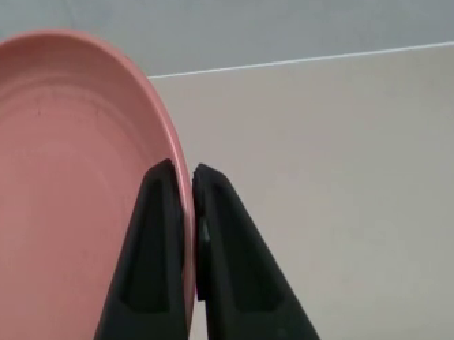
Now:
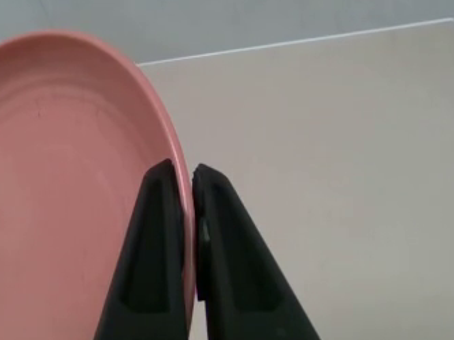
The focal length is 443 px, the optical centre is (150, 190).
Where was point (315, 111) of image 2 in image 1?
[334, 127]
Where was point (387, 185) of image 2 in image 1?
[406, 203]
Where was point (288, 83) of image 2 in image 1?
[307, 99]
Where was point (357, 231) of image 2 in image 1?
[375, 248]
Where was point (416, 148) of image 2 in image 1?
[436, 167]
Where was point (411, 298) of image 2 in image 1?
[428, 317]
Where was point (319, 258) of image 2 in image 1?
[336, 274]
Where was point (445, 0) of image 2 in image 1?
out of view
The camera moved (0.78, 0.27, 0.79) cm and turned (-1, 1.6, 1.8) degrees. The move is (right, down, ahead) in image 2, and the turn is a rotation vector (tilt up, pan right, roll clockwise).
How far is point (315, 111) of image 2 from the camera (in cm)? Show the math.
Match in image 1: (334, 127)
Lens distortion: small
With the camera's turn undone = (334, 127) rotated by (1, -1.6, -1.8) degrees = (318, 114)
Shift in x = 318 - 315 = 3 px, too small to triangulate
Estimated depth ≈ 54.1 cm
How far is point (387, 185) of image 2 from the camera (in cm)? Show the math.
Match in image 1: (406, 203)
Lens distortion: small
With the camera's turn undone = (406, 203) rotated by (1, -1.6, -1.8) degrees = (390, 187)
Shift in x = 390 - 387 = 3 px, too small to triangulate
Estimated depth ≈ 41.8 cm
